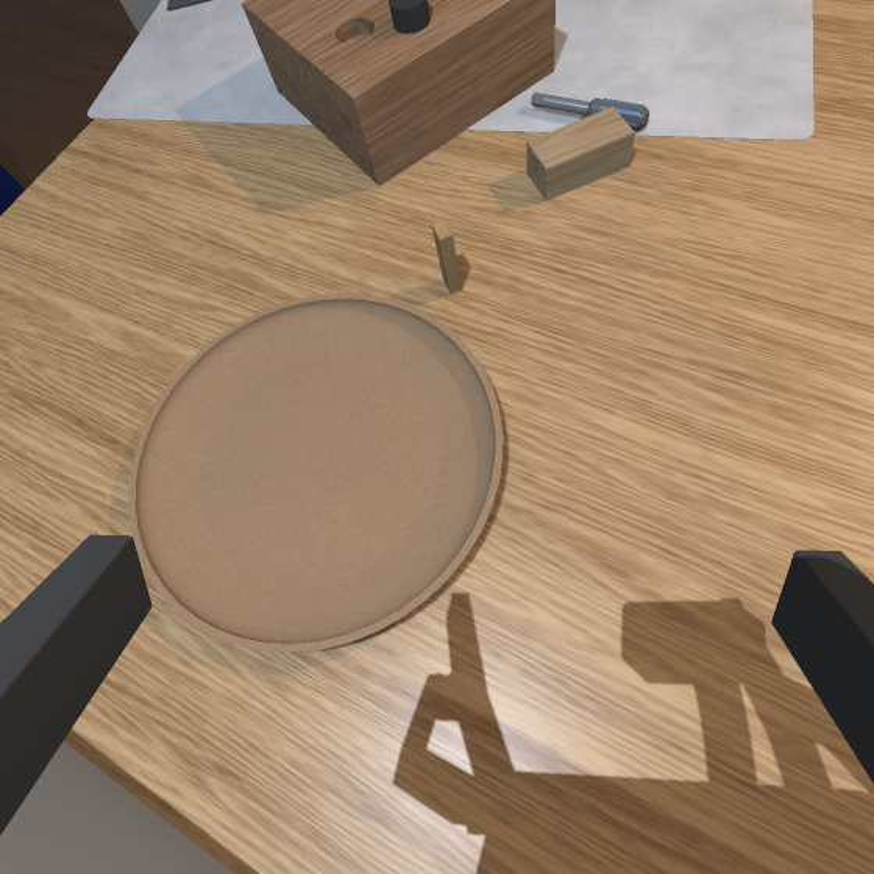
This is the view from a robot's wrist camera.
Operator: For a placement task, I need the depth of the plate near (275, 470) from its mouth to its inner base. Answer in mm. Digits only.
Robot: 17
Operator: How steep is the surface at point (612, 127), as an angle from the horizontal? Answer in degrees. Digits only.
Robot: 0
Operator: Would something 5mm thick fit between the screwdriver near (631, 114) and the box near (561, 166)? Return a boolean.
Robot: True
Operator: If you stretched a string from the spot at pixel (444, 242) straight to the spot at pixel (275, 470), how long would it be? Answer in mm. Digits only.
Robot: 185
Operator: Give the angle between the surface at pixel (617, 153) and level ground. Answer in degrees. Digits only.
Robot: 90
